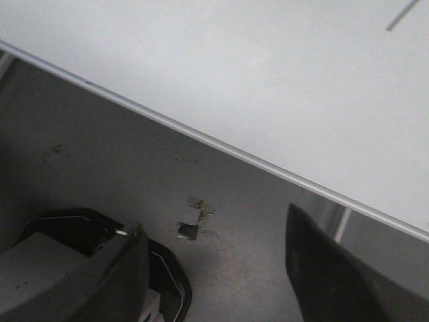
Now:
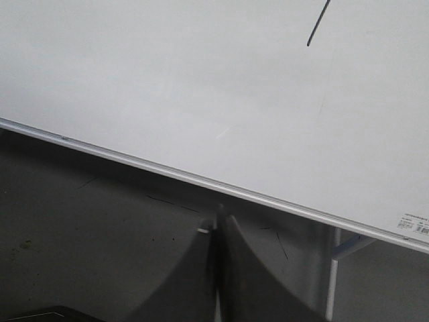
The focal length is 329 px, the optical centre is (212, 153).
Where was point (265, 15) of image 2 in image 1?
out of view
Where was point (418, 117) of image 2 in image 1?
out of view
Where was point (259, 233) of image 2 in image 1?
hidden
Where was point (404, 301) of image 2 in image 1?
[410, 251]
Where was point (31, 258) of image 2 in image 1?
[61, 162]
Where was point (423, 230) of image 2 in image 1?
out of view
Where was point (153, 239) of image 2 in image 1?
[175, 160]
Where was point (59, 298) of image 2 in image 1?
[87, 201]
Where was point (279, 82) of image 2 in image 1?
[336, 65]
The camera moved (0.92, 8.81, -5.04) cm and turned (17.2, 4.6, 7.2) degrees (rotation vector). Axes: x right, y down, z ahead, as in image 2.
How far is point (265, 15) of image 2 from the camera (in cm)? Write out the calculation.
Match in image 1: out of view, so can't triangulate
Depth ≈ 36.6 cm
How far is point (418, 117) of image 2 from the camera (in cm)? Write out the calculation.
Match in image 1: out of view, so can't triangulate
Depth ≈ 38.4 cm
